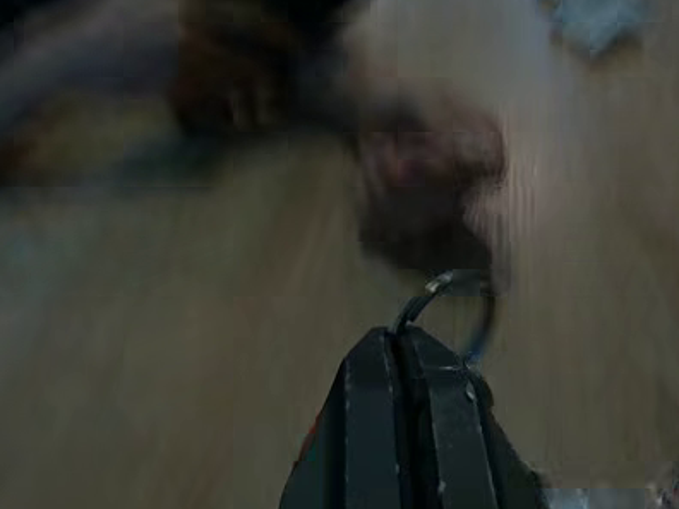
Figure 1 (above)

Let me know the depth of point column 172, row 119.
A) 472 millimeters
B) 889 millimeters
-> A
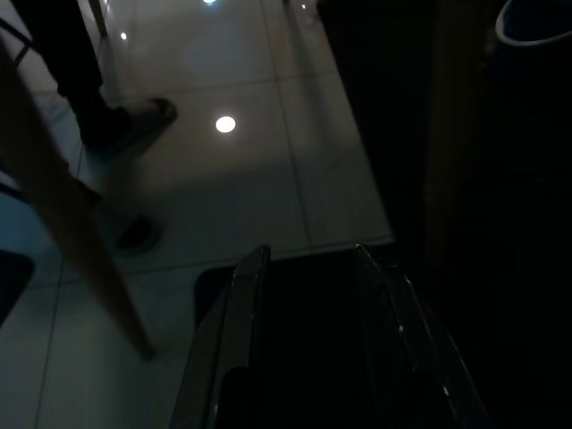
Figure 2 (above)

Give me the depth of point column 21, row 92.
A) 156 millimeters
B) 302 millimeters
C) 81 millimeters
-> B
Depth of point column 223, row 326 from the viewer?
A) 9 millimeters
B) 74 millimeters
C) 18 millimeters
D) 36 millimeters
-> B
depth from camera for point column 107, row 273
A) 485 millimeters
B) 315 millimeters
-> A
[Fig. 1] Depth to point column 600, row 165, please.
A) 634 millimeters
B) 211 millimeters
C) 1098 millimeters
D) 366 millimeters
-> D
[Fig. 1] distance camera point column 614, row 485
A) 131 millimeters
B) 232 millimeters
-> B
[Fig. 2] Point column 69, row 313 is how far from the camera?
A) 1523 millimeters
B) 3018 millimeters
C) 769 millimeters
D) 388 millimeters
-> C
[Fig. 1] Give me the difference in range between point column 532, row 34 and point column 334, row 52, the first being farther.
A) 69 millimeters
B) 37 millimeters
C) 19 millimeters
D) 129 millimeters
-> A
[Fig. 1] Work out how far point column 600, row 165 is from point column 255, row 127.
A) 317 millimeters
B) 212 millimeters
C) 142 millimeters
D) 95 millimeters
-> B
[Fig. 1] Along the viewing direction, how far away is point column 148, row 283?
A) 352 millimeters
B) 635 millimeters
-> A
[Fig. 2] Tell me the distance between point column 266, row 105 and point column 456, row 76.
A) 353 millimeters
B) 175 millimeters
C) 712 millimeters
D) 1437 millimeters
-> C
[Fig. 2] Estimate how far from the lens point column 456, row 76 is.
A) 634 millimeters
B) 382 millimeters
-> B
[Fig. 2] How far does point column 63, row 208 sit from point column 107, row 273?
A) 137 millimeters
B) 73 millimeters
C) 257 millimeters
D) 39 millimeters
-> A
